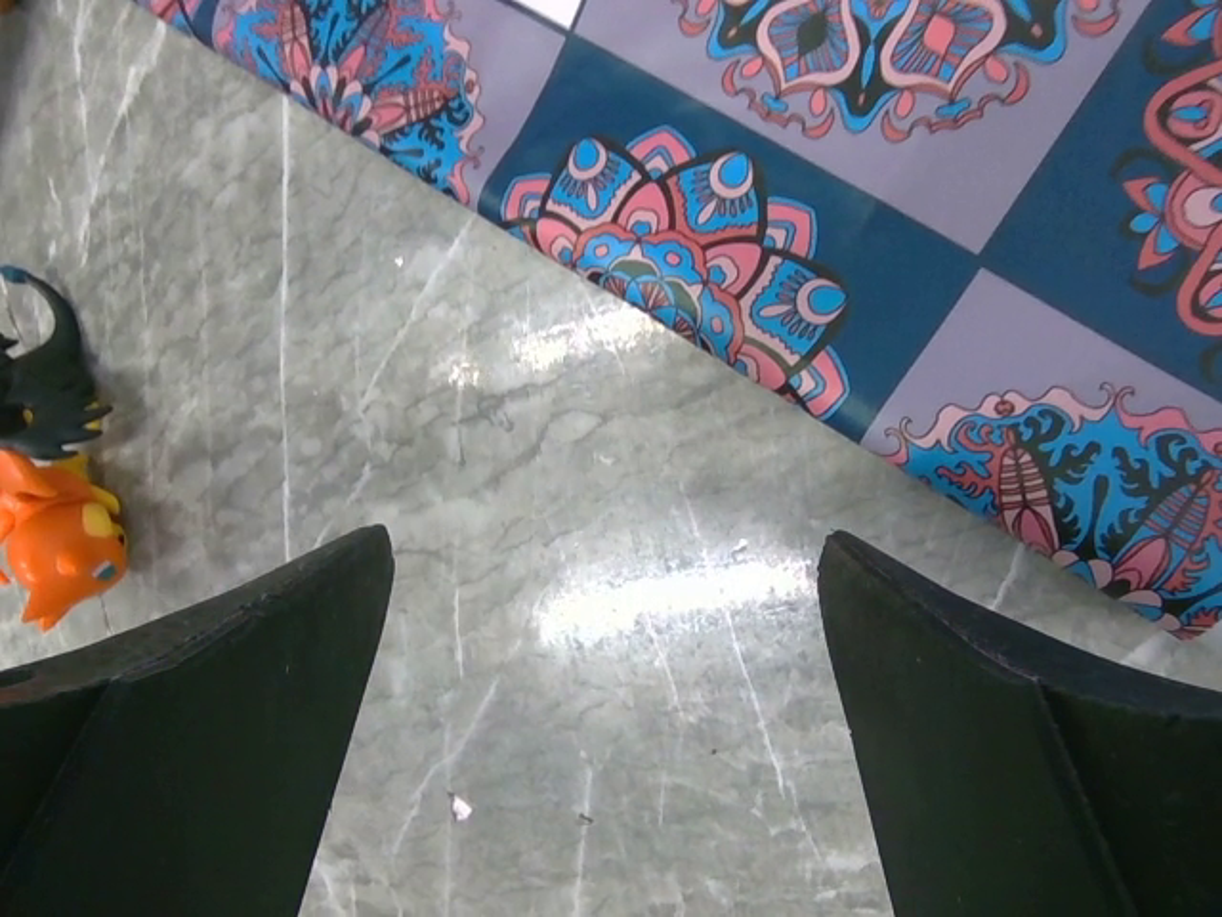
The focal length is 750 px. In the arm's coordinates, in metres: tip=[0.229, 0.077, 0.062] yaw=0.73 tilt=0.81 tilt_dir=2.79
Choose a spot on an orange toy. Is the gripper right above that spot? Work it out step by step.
Orange toy: at (62, 533)
Going straight down, the gripper lands at: (701, 491)
Offset right in the picture ~ -0.244 m
Offset up in the picture ~ -0.034 m
Picture right, in the arm's axes = (cos(yaw), sin(yaw)) = (cos(0.73), sin(0.73)) = (0.745, 0.667)
Picture up, in the arm's axes = (-sin(yaw), cos(yaw)) = (-0.667, 0.745)
Move = offset right * picture right + offset up * picture up = -0.244 * (0.745, 0.667) + (-0.034) * (-0.667, 0.745) = (-0.159, -0.188) m
Goal = tip + move = (0.229, 0.077) + (-0.159, -0.188) = (0.070, -0.111) m
Length of the move = sqrt((-0.159)**2 + (-0.188)**2) = 0.246 m
Lined up (within 0.02 m)? 0.246 >= 0.02, so no
